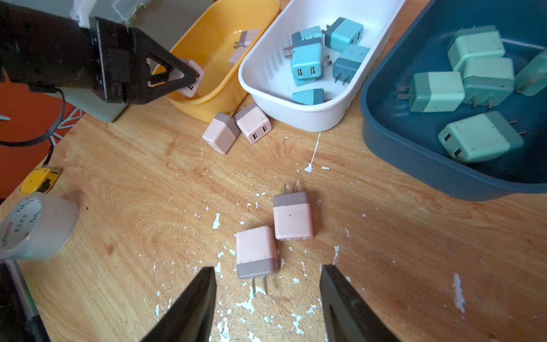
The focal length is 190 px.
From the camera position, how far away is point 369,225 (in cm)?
20.9

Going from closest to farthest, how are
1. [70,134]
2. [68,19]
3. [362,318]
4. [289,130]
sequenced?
[362,318] → [68,19] → [289,130] → [70,134]

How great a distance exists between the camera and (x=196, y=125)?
0.350 metres

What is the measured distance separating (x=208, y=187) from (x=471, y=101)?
0.346 meters

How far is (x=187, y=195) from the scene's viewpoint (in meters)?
0.291

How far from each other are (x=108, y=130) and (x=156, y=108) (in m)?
0.119

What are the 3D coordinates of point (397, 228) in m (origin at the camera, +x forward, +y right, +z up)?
(0.201, 0.136, -0.061)

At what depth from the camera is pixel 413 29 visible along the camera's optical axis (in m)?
0.221

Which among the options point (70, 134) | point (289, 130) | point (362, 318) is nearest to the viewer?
point (362, 318)

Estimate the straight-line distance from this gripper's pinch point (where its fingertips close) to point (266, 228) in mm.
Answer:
118

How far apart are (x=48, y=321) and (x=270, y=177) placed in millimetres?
358

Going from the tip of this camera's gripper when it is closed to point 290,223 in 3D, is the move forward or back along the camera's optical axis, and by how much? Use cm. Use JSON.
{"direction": "forward", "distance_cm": 11.1}

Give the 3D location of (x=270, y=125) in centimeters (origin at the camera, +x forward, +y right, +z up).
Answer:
(28.7, 0.5, 5.8)

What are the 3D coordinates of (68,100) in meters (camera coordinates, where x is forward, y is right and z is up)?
(0.350, -0.364, 0.113)

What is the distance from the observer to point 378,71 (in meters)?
0.207

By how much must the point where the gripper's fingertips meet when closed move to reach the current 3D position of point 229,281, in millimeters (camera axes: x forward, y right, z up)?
(128, -45, -74)

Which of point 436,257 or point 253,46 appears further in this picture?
point 253,46

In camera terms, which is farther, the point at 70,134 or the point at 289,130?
the point at 70,134

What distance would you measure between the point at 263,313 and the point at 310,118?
209 millimetres

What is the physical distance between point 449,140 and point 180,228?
34.1cm

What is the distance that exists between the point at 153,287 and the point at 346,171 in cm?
28.1

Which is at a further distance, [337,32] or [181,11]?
[181,11]

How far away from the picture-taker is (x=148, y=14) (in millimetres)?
396

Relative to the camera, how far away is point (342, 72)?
0.928 feet

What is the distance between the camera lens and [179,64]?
22.9 centimetres

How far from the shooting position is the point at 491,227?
18.1 centimetres

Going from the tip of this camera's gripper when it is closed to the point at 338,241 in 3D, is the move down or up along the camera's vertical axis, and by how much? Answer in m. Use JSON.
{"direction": "down", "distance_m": 0.026}
